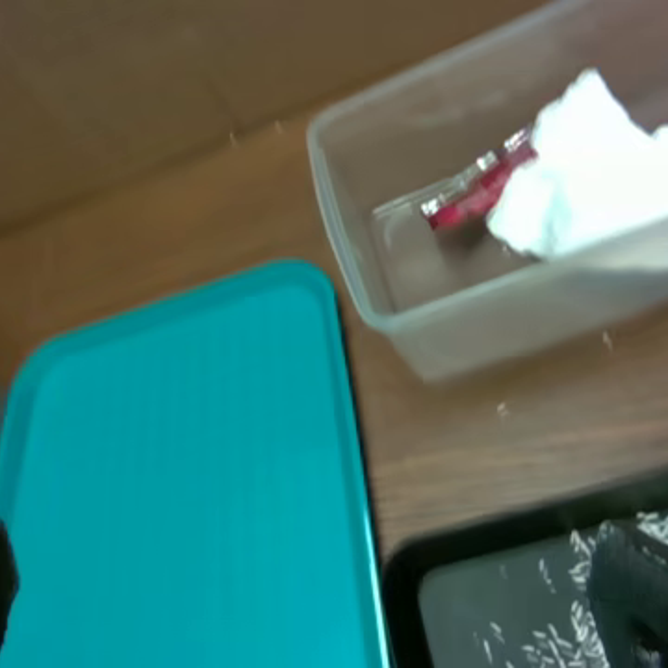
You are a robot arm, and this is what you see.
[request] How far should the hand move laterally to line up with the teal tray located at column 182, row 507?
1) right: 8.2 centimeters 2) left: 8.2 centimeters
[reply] 2
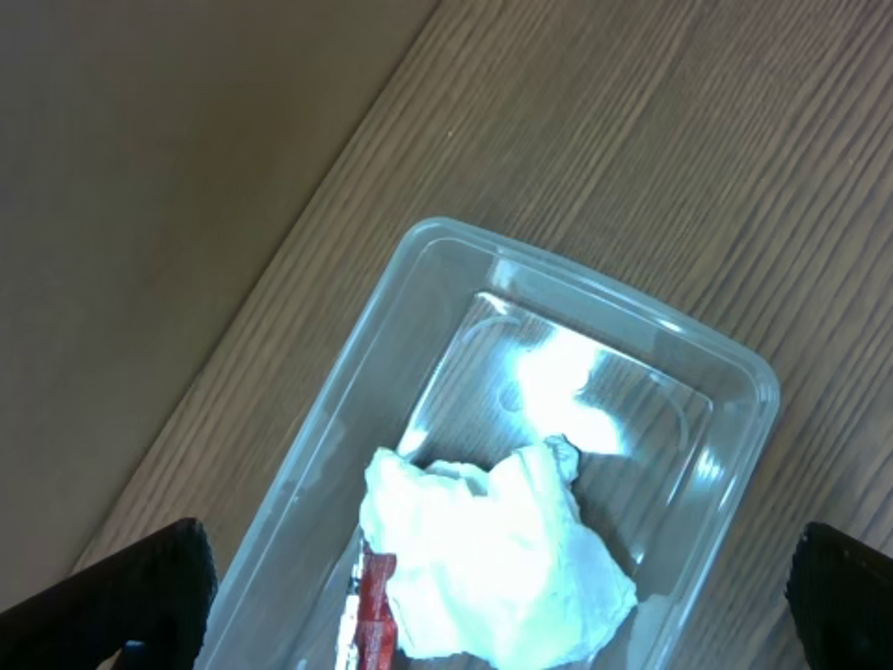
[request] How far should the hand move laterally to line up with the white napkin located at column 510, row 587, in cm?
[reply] Right: 0.5 centimeters.
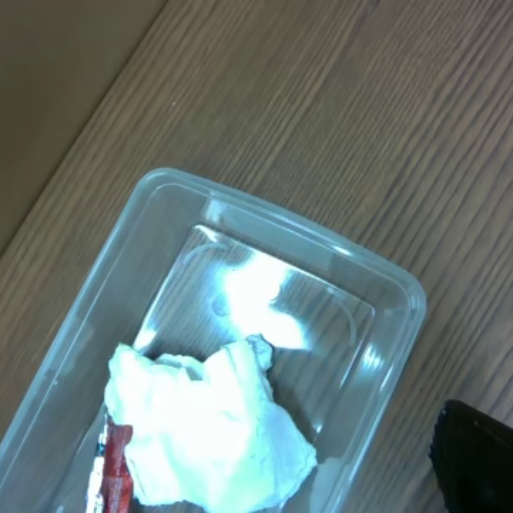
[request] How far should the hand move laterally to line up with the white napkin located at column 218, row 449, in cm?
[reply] Right: 0.5 centimeters.
